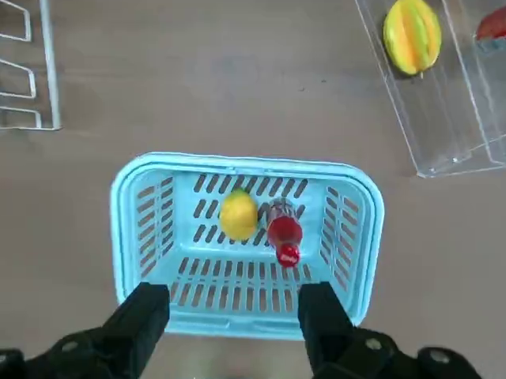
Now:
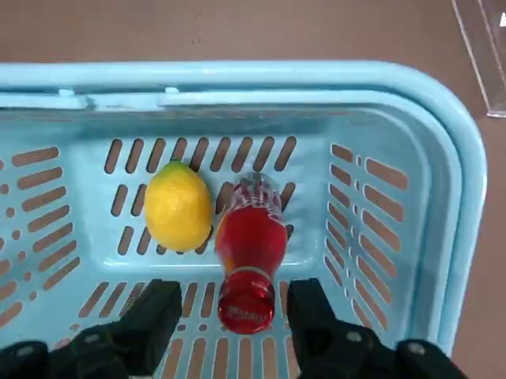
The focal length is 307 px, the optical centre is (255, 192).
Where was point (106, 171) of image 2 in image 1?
[194, 191]
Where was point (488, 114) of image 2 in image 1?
[417, 173]
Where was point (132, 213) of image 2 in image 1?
[206, 216]
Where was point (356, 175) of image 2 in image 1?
[338, 204]
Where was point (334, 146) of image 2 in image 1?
[329, 187]
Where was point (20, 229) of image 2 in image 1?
[159, 220]
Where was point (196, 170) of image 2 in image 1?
[248, 194]
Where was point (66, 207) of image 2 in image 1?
[171, 210]
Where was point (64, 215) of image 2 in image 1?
[170, 215]
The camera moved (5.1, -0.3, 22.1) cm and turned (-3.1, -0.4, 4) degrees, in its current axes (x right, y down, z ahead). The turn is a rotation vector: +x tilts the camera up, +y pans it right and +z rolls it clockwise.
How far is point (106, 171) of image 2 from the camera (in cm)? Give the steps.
In image 1: (194, 191)
Lens distortion: small
Without the rotation = (194, 191) rotated by (3.1, 0.4, -4) degrees = (196, 179)
Disparity in x = 196 − 106 = 90 px
Pixels from centre = 196 − 255 = -59 px
Depth = (focal length × move right − pixels from centre × move ahead) / disparity = (307 × 5.1 − (-59) × 22.1) / 90 = (1565.7 − (-1303.9)) / 90 = 2869.6 / 90 = 31.9 cm
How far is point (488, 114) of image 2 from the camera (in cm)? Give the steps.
In image 1: (417, 173)
Lens distortion: small
Without the rotation = (417, 173) rotated by (3.1, 0.4, -4) degrees = (418, 145)
Disparity in x = 418 − 488 = -70 px
Pixels from centre = 418 − 255 = 163 px
Depth = (focal length × move right − pixels from centre × move ahead) / disparity = (307 × 5.1 − 163 × 22.1) / (-70) = (1565.7 − 3602.3) / (-70) = -2036.6 / (-70) = 29.1 cm
